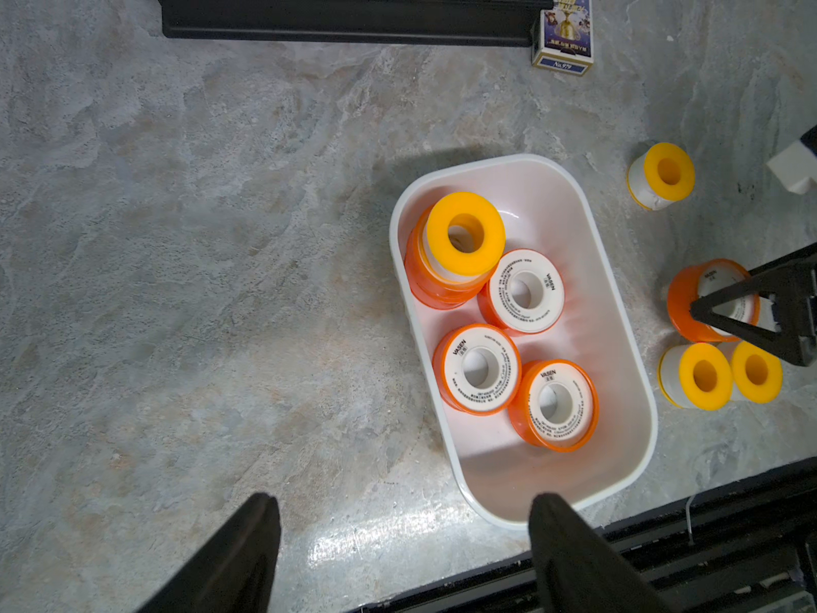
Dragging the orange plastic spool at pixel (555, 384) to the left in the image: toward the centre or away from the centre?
toward the centre
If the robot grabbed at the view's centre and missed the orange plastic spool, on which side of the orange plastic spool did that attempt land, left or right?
left
